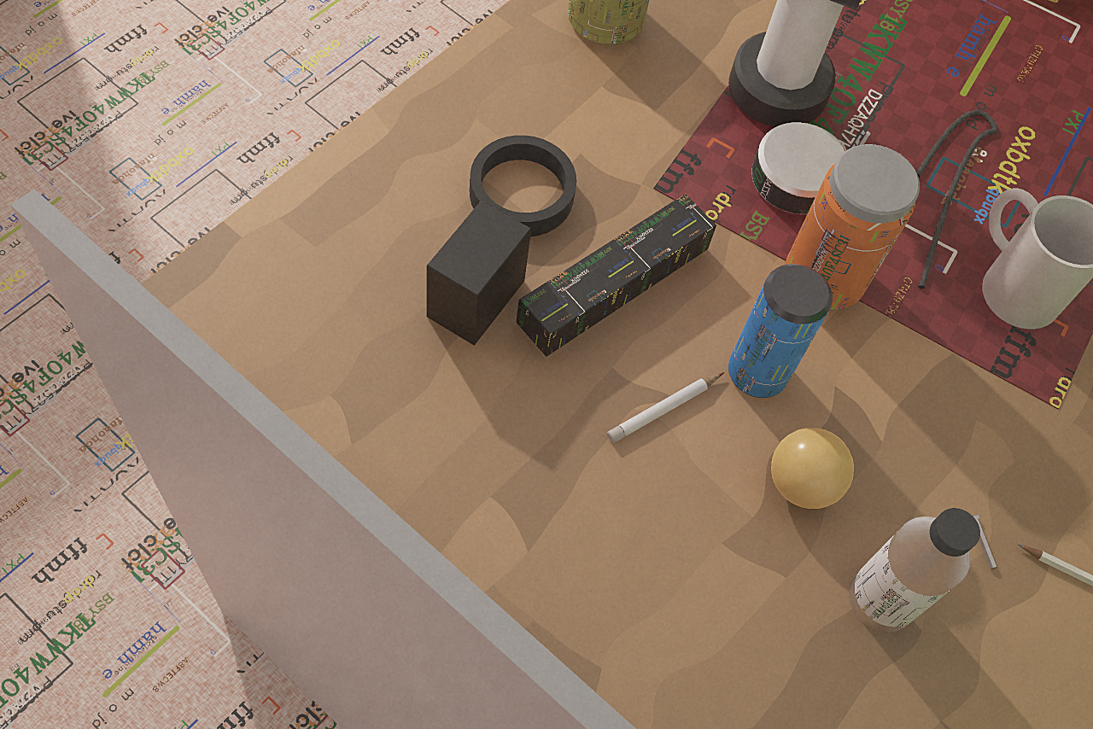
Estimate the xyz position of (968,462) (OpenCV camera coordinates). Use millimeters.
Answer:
(353, 82, 1017)

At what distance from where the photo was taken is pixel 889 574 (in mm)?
872

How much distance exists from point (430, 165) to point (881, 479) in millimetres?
484

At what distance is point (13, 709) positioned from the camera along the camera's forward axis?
5.399 ft

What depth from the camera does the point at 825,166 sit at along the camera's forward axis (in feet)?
3.625

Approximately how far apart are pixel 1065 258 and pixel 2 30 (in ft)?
6.187

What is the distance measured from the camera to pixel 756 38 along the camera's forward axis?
1.171 meters

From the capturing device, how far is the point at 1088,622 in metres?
0.959

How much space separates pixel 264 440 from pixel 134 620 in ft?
3.417

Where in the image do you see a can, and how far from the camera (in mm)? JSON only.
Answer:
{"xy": [780, 329], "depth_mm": 928}

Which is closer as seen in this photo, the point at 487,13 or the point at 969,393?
the point at 969,393

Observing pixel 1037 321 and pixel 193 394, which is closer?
pixel 193 394

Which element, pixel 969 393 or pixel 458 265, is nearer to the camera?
pixel 458 265

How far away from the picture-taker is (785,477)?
0.947m

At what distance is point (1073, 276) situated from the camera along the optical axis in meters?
1.005

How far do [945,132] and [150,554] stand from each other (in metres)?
1.229

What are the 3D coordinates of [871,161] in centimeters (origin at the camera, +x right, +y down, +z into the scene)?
(25.8, -16.1, 96.7)

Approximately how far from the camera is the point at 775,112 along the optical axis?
1.144 meters
